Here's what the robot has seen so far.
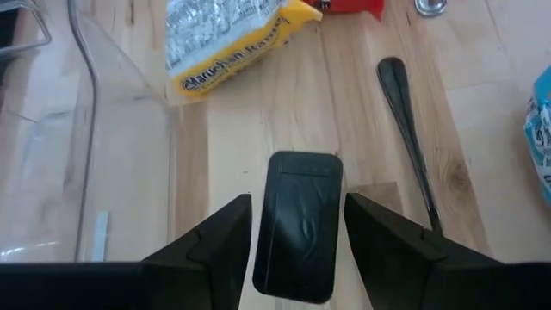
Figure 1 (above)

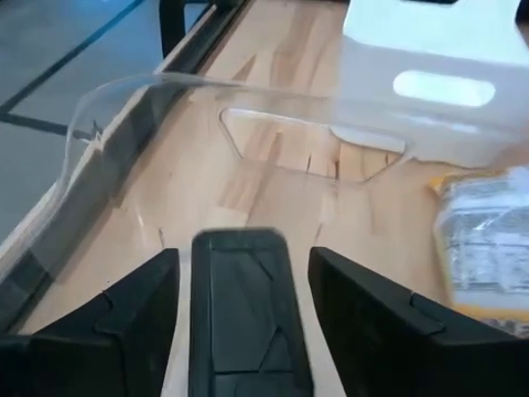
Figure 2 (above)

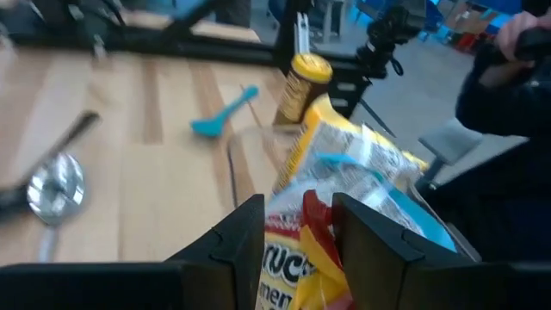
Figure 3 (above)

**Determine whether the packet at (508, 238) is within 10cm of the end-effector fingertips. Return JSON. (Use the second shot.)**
{"estimate": false}

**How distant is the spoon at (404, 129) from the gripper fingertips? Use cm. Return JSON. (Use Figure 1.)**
{"estimate_cm": 11.9}

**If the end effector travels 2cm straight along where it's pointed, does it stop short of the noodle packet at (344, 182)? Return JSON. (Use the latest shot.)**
{"estimate": true}

